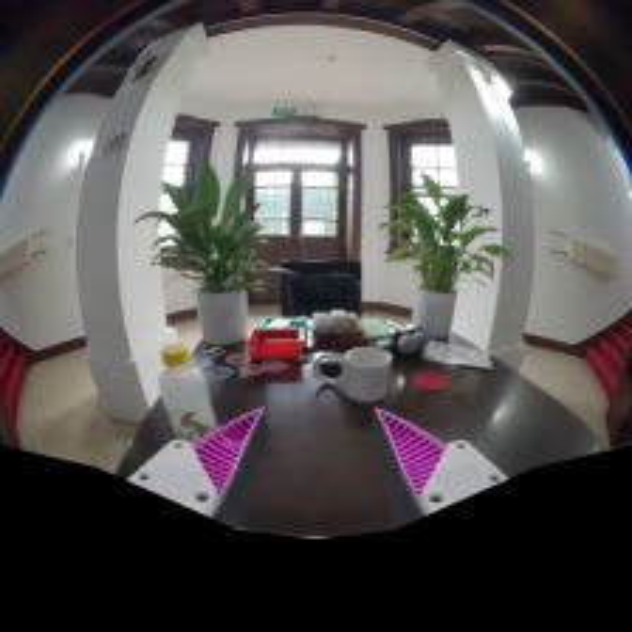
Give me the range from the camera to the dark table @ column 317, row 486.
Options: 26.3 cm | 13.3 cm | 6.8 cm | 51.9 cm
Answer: 26.3 cm
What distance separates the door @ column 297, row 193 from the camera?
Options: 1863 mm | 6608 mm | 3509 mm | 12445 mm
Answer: 3509 mm
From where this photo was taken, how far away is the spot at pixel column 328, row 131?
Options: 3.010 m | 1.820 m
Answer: 3.010 m
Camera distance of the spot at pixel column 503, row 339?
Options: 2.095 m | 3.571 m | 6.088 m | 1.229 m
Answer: 1.229 m
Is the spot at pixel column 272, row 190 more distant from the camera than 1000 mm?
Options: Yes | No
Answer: Yes
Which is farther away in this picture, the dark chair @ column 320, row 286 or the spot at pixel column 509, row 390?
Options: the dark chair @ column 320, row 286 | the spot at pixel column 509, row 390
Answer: the dark chair @ column 320, row 286
